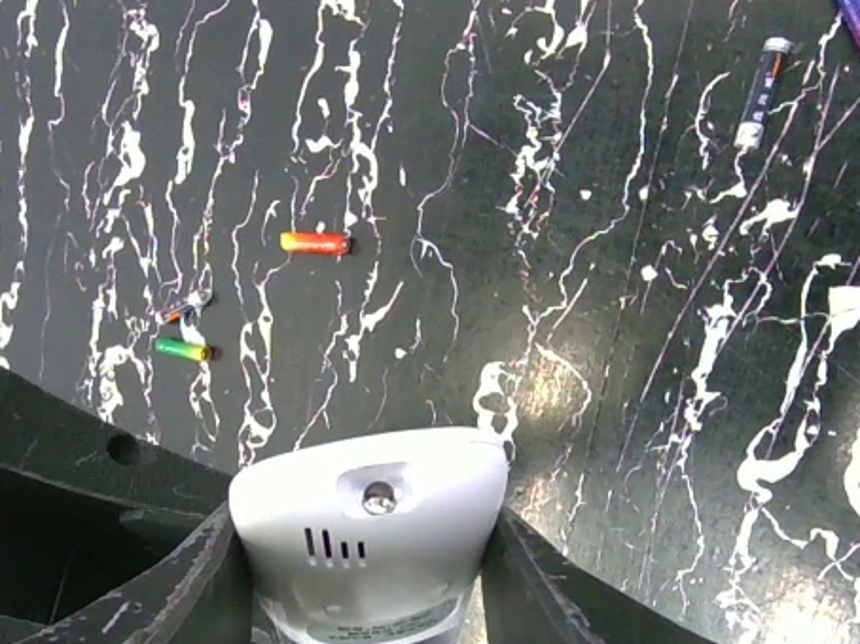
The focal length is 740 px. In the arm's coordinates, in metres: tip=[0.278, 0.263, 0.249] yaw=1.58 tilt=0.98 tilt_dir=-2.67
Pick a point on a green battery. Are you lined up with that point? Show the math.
Green battery: at (182, 351)
Going straight down, the gripper lands at: (369, 527)
Offset right in the image ≈ -0.293 m
Offset up in the image ≈ 0.062 m
Image right, in the arm's axes = (cos(yaw), sin(yaw)) = (cos(1.58), sin(1.58)) = (-0.009, 1.000)
Image up, in the arm's axes = (-sin(yaw), cos(yaw)) = (-1.000, -0.009)
Move = offset right × image right + offset up × image up = -0.293 × (-0.009, 1.000) + 0.062 × (-1.000, -0.009) = (-0.059, -0.294) m
New position = tip + move = (0.278, 0.263) + (-0.059, -0.294) = (0.219, -0.031) m
Distance to move = √((-0.059)² + (-0.294)²) = 0.300 m
Lined up (within 0.02 m)? 0.300 ≥ 0.02, so no
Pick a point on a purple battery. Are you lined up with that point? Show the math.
Purple battery: at (859, 10)
Going straight down, the gripper lands at: (369, 527)
Offset right in the image ≈ 0.080 m
Offset up in the image ≈ 0.175 m
Image right, in the arm's axes = (cos(yaw), sin(yaw)) = (cos(1.58), sin(1.58)) = (-0.009, 1.000)
Image up, in the arm's axes = (-sin(yaw), cos(yaw)) = (-1.000, -0.009)
Move = offset right × image right + offset up × image up = 0.080 × (-0.009, 1.000) + 0.175 × (-1.000, -0.009) = (-0.176, 0.078) m
New position = tip + move = (0.278, 0.263) + (-0.176, 0.078) = (0.102, 0.341) m
Distance to move = √((-0.176)² + 0.078²) = 0.193 m
Lined up (within 0.02 m)? 0.193 ≥ 0.02, so no
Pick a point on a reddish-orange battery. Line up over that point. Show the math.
Reddish-orange battery: at (313, 243)
Going straight down, the gripper lands at: (369, 527)
Offset right in the image ≈ -0.184 m
Offset up in the image ≈ 0.119 m
Image right, in the arm's axes = (cos(yaw), sin(yaw)) = (cos(1.58), sin(1.58)) = (-0.009, 1.000)
Image up, in the arm's axes = (-sin(yaw), cos(yaw)) = (-1.000, -0.009)
Move = offset right × image right + offset up × image up = -0.184 × (-0.009, 1.000) + 0.119 × (-1.000, -0.009) = (-0.117, -0.185) m
New position = tip + move = (0.278, 0.263) + (-0.117, -0.185) = (0.161, 0.078) m
Distance to move = √((-0.117)² + (-0.185)²) = 0.219 m
Lined up to begin with (within 0.02 m)? 0.219 ≥ 0.02, so no
